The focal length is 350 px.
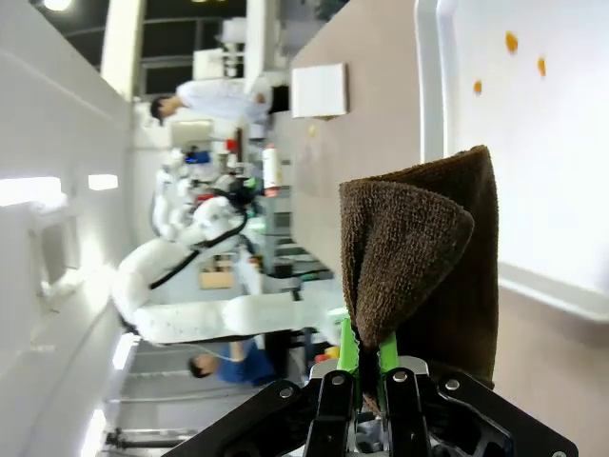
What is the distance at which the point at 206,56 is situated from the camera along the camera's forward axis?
4.729 meters

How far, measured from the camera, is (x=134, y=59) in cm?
522.0

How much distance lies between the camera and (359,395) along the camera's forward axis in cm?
11.0

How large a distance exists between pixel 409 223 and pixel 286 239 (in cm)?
253.5

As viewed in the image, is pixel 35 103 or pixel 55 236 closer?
pixel 35 103

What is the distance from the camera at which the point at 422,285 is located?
118 mm

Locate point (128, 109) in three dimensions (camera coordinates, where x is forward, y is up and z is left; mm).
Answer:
(5468, 2334, 3086)

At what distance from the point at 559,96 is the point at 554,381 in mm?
261

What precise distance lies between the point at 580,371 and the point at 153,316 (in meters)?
0.937

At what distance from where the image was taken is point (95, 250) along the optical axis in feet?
12.346

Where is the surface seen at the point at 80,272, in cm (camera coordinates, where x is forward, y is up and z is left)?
(321.2, -36.2, 235.5)

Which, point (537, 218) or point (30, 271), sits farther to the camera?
point (30, 271)

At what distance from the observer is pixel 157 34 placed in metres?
5.420

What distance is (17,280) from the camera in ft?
6.258

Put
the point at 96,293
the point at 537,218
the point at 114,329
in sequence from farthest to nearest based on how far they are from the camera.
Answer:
the point at 114,329 > the point at 96,293 > the point at 537,218

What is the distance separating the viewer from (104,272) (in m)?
4.037

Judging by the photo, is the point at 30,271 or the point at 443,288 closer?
the point at 443,288

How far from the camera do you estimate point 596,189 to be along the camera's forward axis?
20.4 centimetres

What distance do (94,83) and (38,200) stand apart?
84.63 inches

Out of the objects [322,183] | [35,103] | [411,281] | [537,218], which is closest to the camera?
[411,281]

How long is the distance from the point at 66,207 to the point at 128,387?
2.435 metres

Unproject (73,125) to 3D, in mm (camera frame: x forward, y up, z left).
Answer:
(3050, 1227, 2434)

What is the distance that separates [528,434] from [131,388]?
4.761 metres
